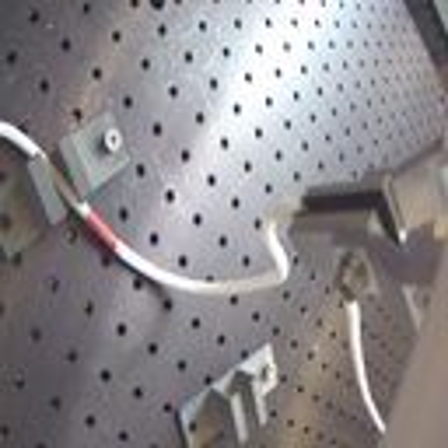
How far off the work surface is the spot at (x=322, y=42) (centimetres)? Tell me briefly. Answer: Relative to the work surface, the height of the spot at (x=322, y=42) is 0.0 cm.
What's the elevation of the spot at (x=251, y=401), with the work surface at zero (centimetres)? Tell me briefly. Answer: The spot at (x=251, y=401) is 2.3 cm above the work surface.
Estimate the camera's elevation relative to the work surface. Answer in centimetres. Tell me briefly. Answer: The camera is 22.0 cm above the work surface.
